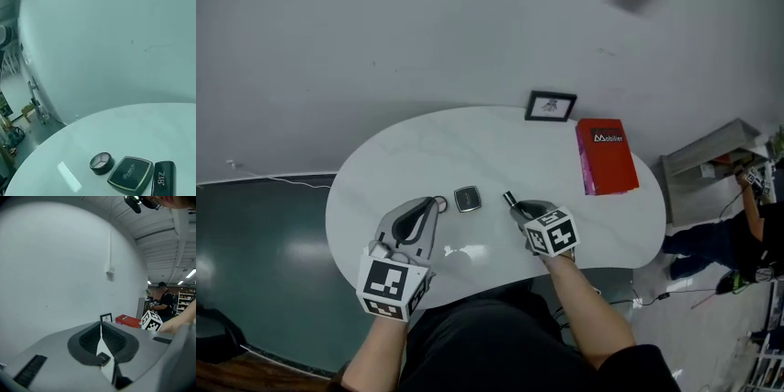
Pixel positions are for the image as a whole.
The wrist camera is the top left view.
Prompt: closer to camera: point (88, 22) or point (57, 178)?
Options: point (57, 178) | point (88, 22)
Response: point (57, 178)

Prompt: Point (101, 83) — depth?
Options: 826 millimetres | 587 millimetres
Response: 826 millimetres

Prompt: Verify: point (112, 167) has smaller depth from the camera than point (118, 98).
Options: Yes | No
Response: Yes

